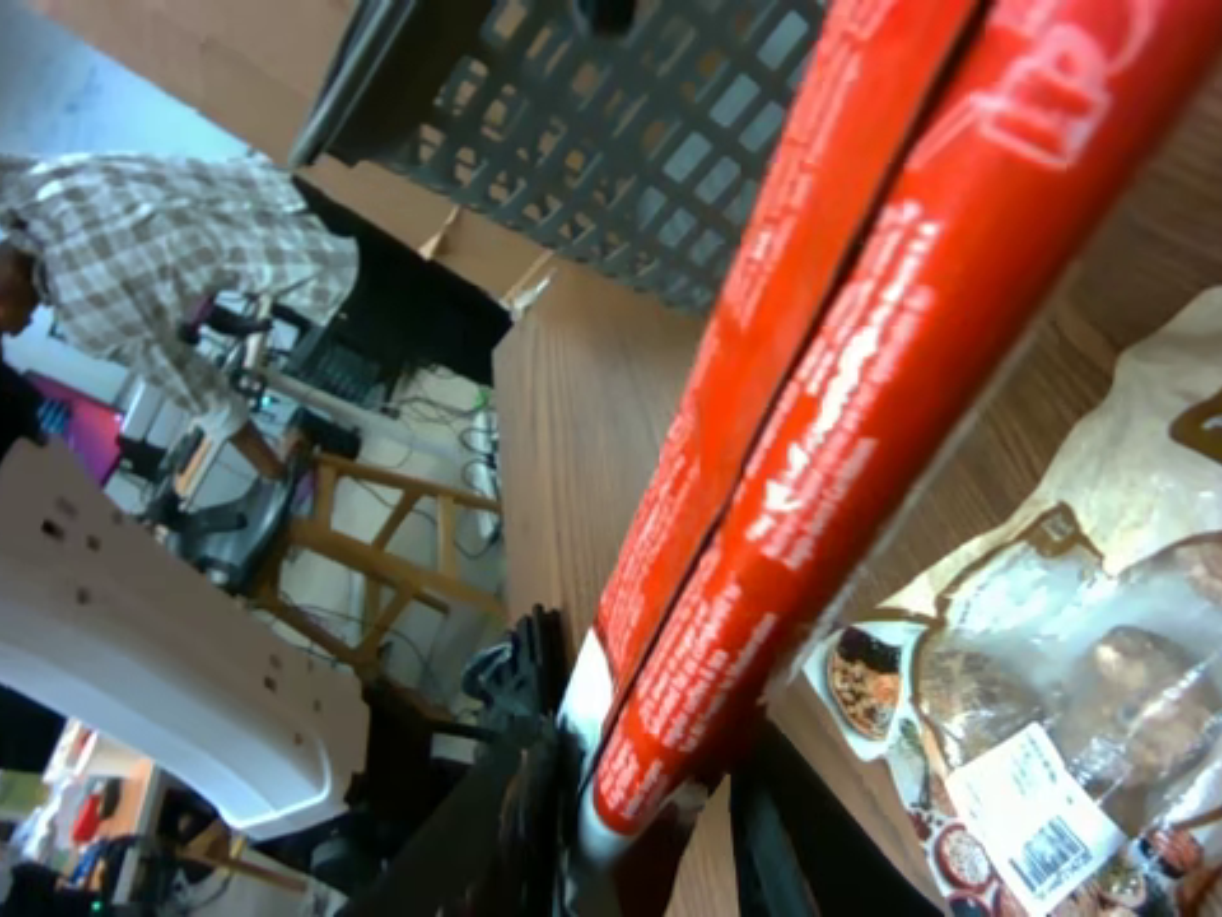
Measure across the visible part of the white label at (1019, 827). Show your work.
Real span ≈ 3.5 cm
Edge pixels: (988, 851), (1076, 785)
Span in pixels = √((1076 - 988)² + (851 - 785)²) = 110 px
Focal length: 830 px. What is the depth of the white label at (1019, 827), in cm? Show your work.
Depth = focal length × real span / span in pixels = 830 × 3.5 / 110 = 26.4 cm
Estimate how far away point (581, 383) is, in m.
0.706
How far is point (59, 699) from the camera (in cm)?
28.7
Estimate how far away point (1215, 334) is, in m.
0.296
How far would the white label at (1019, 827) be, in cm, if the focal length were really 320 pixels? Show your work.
Depth = focal length × real span / span in pixels = 320 × 3.5 / 110 = 10.2 cm
